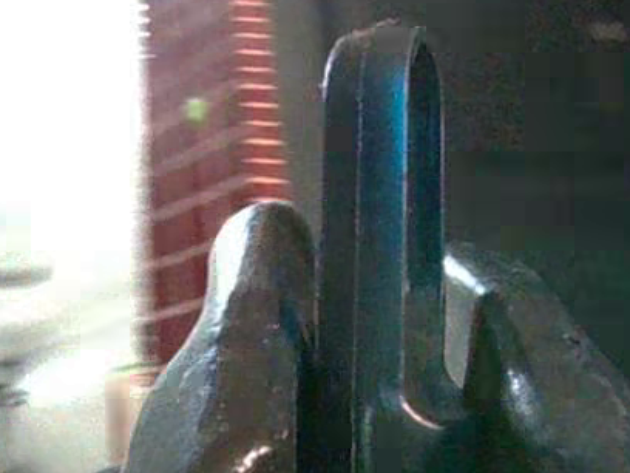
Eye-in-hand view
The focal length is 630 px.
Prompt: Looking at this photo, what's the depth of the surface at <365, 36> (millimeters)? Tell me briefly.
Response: The estimated depth of the surface at <365, 36> from the camera is 77 millimeters.

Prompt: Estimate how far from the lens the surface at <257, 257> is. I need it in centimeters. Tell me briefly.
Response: The distance from the camera to the surface at <257, 257> is 7.5 centimeters.

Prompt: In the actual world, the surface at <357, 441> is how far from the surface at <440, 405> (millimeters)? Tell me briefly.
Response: The surface at <357, 441> and the surface at <440, 405> sit about 9 millimeters from each other.

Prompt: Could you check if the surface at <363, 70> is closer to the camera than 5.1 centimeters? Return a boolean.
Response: false

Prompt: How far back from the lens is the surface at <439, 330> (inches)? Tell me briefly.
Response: In this image, the depth of the surface at <439, 330> is roughly 2.7 inches.

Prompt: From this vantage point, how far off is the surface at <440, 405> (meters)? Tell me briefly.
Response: From the lens, the surface at <440, 405> is about 0.064 meters away.

